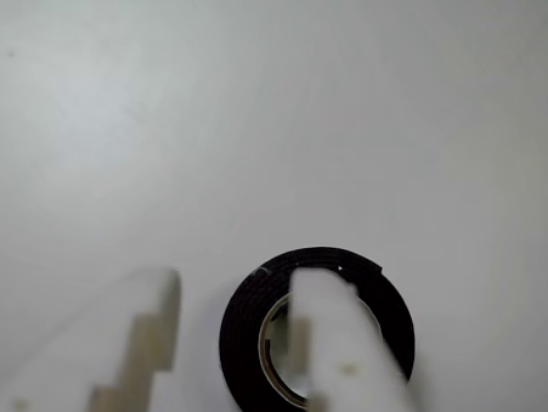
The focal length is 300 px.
I want to know how far the spot at pixel (214, 370) is from the camera.
[A] 38.7 centimetres
[B] 10.5 centimetres
[C] 20.2 centimetres
[D] 5.5 centimetres
Answer:
[C] 20.2 centimetres
What distance is the spot at pixel (182, 373) from the camera at?
[A] 19.8 centimetres
[B] 43.5 centimetres
Answer:
[A] 19.8 centimetres
From where this photo was taken, how far away is the spot at pixel (128, 261)?
[A] 11.8 centimetres
[B] 21.1 centimetres
Answer:
[B] 21.1 centimetres
